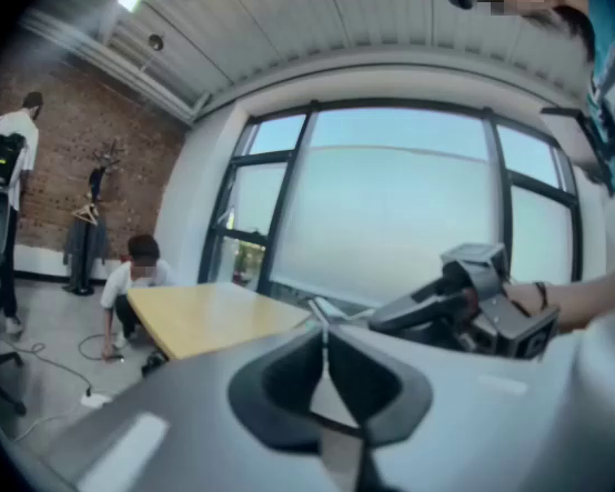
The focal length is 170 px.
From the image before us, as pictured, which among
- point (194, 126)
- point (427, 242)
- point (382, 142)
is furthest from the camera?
point (194, 126)

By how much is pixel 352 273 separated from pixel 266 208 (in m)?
1.096

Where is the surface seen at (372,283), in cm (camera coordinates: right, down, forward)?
(46.8, 27.7, 113.9)

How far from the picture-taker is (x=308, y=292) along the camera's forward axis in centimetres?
134.1

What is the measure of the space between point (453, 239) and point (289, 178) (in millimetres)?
1417

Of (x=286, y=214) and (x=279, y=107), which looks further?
(x=279, y=107)

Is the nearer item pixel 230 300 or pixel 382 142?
pixel 230 300

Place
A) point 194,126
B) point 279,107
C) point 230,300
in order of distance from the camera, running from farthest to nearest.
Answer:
point 194,126 > point 279,107 > point 230,300

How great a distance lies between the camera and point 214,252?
1925mm

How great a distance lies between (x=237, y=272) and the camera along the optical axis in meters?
1.892

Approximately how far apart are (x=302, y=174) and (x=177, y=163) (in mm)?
2151

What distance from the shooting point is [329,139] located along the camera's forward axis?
1.469 meters

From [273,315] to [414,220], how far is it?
3.666 ft

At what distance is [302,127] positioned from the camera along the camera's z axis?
1467mm

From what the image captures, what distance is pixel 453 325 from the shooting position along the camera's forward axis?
0.122 metres

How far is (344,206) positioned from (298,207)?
423 millimetres

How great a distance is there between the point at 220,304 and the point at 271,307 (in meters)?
0.250

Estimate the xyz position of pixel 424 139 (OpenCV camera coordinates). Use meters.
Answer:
(0.994, -0.936, 1.097)

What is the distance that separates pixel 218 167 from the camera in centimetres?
177.5

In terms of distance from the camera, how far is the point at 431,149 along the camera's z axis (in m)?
1.067

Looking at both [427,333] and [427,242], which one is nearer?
[427,333]

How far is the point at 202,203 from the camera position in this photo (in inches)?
67.80

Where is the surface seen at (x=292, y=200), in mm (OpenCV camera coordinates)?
(-140, -417, 1506)
